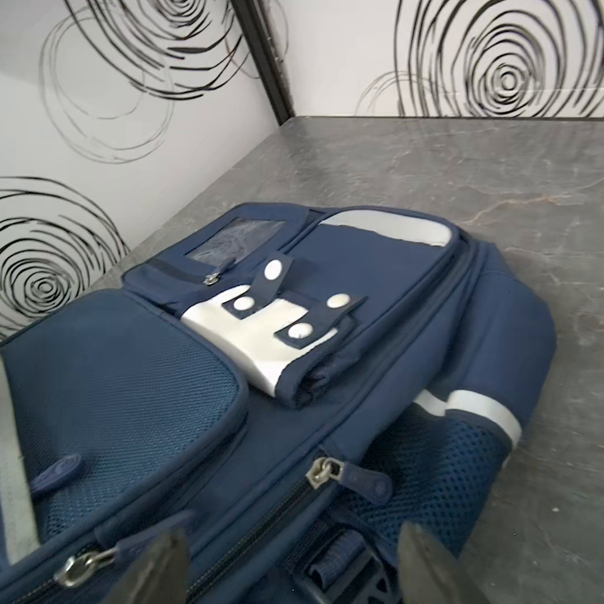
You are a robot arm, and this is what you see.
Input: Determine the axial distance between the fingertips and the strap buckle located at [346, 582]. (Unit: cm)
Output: around 3.0 centimeters
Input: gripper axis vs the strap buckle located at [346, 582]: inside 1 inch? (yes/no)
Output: no
